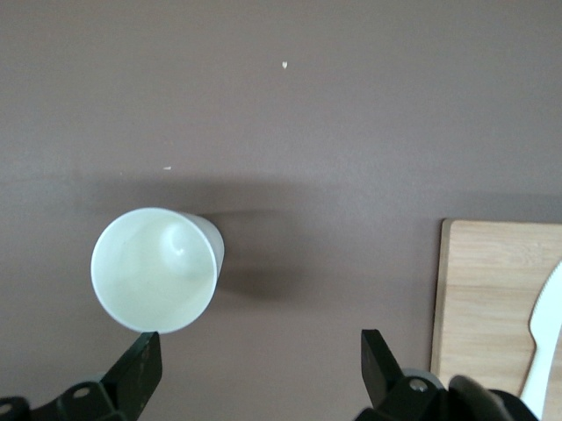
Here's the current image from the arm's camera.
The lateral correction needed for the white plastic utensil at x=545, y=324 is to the right.
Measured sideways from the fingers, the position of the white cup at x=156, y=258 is 88 mm left.
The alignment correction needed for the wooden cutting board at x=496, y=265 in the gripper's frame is 178 mm right and 6 mm up.
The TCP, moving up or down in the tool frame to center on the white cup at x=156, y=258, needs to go 11 mm up.
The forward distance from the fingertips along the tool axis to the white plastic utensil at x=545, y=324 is 93 mm.
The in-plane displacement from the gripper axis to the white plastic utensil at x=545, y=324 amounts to 216 mm right and 39 mm down.
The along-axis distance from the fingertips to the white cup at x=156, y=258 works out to 108 mm.
